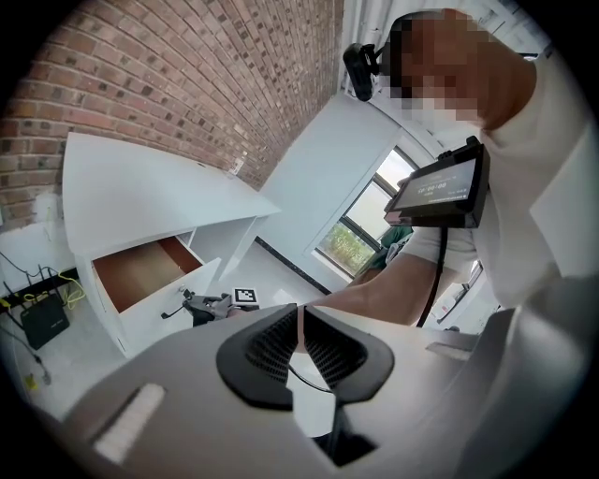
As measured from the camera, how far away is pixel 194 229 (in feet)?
1.35

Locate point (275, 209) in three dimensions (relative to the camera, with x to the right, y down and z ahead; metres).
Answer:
(-0.193, -0.229, 1.141)

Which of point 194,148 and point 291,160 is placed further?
point 291,160

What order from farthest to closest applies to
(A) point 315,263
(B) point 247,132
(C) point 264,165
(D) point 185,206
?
(A) point 315,263 → (C) point 264,165 → (B) point 247,132 → (D) point 185,206

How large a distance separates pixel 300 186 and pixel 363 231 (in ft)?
4.10

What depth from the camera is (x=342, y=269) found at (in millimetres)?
2329

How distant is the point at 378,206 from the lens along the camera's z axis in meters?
2.14

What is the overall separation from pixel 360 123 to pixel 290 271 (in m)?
2.44

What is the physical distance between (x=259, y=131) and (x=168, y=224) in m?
1.29

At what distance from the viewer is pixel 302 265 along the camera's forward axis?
7.007 feet

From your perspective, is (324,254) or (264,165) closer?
(264,165)

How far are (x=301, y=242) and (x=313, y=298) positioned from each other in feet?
2.67

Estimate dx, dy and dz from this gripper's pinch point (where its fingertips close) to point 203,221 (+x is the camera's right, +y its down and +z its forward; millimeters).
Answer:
(-270, -96, 235)

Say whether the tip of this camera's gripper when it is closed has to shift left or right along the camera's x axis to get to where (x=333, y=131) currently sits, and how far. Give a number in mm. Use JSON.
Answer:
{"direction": "right", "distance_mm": 477}

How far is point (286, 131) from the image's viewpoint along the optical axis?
4.789 ft

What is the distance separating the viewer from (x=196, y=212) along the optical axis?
351 mm

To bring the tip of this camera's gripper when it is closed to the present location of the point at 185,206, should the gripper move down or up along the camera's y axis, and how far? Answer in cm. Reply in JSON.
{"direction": "up", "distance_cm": 14.1}

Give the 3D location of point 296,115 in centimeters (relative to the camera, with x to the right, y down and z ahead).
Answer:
(-3.4, -141.2, 134.7)

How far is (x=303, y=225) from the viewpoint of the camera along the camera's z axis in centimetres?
201.7

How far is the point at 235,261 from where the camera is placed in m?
1.27

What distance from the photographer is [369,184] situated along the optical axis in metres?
2.07

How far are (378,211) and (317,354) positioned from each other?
249.5 centimetres

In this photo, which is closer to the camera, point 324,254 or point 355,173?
point 355,173

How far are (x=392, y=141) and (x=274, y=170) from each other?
70.41 inches

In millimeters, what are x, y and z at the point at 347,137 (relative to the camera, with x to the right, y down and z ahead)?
(679, -1402, 1687)

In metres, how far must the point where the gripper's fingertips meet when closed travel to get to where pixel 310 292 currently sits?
1.98

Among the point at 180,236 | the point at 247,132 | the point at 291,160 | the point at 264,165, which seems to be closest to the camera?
the point at 180,236
